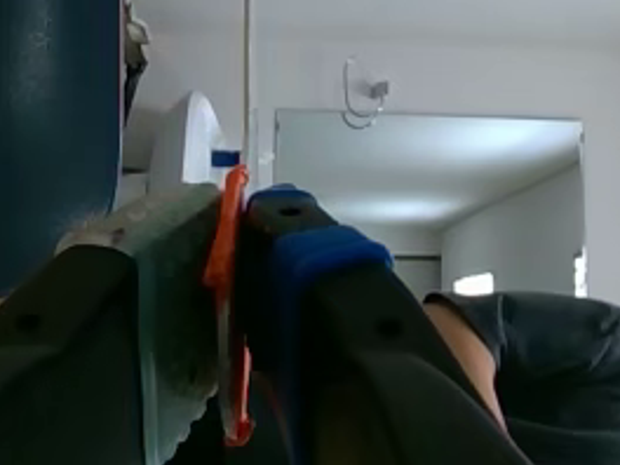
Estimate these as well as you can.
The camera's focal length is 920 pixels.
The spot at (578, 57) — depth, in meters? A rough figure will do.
I'd say 2.64m.
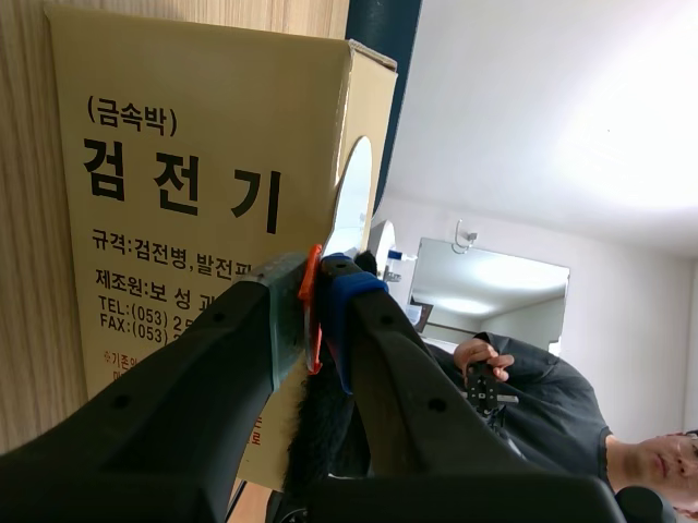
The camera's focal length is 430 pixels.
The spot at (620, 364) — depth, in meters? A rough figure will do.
I'd say 2.32m.
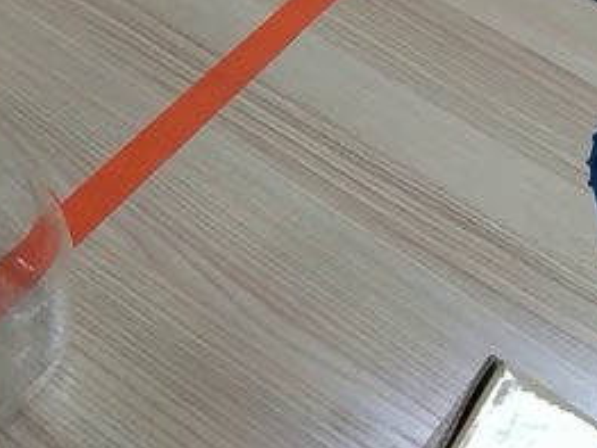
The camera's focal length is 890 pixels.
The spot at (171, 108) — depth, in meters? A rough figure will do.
I'd say 0.44m.
